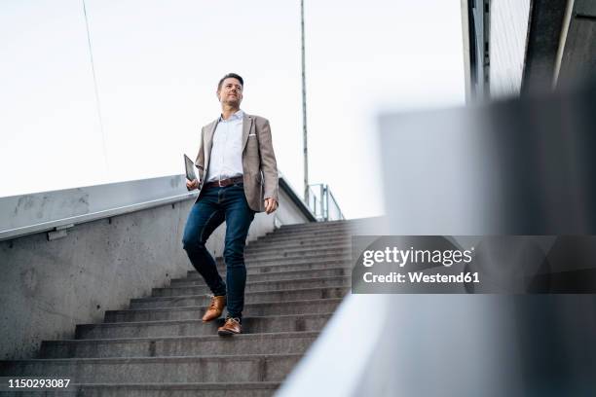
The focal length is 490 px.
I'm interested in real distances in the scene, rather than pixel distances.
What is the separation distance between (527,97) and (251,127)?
2.04 metres

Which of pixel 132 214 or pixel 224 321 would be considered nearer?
pixel 224 321

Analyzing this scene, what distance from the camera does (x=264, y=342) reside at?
264 cm

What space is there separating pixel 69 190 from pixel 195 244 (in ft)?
4.54

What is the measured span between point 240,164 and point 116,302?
6.19 ft

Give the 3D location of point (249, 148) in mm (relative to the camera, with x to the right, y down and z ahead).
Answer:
(-296, -308, 3020)

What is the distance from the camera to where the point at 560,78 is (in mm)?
2746

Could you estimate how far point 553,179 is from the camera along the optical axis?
1177 mm

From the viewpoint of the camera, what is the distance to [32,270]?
326cm

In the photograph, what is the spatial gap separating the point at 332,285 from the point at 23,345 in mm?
2129

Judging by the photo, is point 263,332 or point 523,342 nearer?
point 523,342

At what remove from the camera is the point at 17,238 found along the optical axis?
316 cm

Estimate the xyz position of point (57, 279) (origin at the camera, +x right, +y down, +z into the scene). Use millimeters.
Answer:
(-1695, 574, 3471)

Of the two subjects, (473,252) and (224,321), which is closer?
(473,252)

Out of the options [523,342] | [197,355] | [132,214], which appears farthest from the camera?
[132,214]

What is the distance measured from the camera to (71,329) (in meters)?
3.51

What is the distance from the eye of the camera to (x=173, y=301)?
3990mm

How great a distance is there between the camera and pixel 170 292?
177 inches

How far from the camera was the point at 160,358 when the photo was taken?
2521 mm

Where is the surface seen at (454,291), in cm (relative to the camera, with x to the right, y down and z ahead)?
(38, 23, 120)

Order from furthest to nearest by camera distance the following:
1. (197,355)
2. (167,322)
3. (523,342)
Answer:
(167,322)
(197,355)
(523,342)

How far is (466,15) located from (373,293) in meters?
7.02

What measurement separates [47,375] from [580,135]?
2.79 meters
